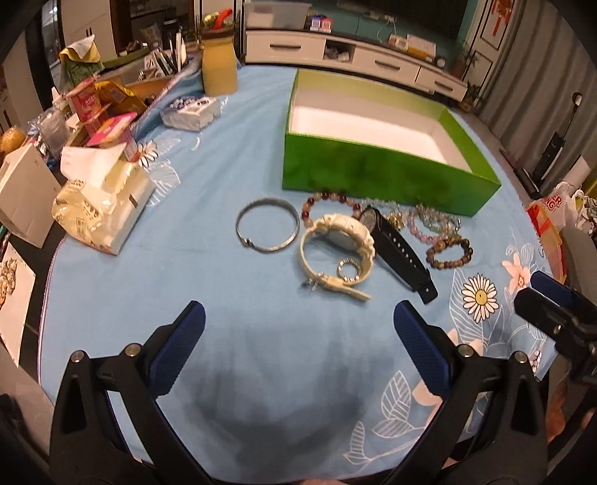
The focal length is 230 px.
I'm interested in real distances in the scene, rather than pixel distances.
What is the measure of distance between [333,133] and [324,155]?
140mm

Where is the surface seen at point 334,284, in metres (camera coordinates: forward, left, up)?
(0.180, -0.029, -0.038)

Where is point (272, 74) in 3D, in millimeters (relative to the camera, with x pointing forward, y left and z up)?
(435, 61, 378)

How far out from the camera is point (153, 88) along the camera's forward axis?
308 mm

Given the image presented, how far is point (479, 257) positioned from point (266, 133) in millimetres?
338

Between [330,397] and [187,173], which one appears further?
[187,173]

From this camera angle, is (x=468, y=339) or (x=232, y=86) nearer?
(x=468, y=339)

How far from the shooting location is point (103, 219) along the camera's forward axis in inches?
6.23

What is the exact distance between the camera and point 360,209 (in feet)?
0.799

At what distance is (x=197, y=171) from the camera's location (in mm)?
251

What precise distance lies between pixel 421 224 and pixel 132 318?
1.055 ft

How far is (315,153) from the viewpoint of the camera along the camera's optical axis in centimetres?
20.3

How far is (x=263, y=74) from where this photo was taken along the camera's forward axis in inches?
17.03

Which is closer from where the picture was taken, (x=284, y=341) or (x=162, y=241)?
(x=284, y=341)

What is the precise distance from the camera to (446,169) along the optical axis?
0.657 feet

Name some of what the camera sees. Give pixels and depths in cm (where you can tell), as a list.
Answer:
- tissue pack (101, 209)
- empty green box (388, 179): 22.3 cm
- brown bead bracelet (450, 253)
- yellow jar (219, 65): 31.5 cm
- cream watch (336, 246): 21.7 cm
- small ring (348, 269)

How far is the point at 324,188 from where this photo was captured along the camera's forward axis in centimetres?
24.4

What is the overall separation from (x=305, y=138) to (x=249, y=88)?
0.304 metres
